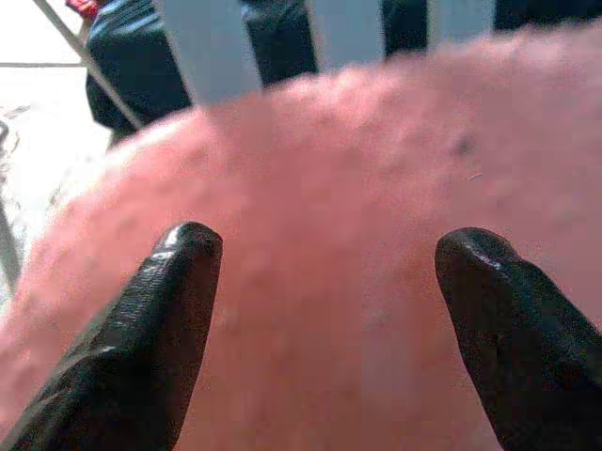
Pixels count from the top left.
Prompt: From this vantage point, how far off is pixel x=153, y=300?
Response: Around 6.6 cm.

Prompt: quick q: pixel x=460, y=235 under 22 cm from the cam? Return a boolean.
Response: True

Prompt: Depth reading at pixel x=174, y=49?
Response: Around 20.3 cm.

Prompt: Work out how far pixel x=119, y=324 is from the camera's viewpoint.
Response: Around 6.1 cm.

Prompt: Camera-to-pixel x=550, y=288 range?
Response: Around 6.9 cm.

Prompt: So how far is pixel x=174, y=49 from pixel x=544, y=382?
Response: Around 21.5 cm.

